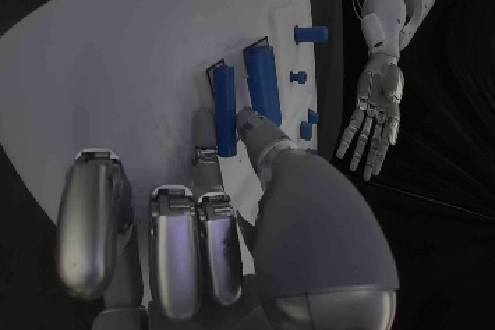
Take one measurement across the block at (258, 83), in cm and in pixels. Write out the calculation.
Real size ≈ 2.4 cm
Endpoints: (248, 85), (276, 81)
Apparent size = √((276 − 248)² + (85 − 81)²) = 28 px
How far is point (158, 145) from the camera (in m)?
0.116
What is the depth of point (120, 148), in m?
0.096
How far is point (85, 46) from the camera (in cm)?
6.9
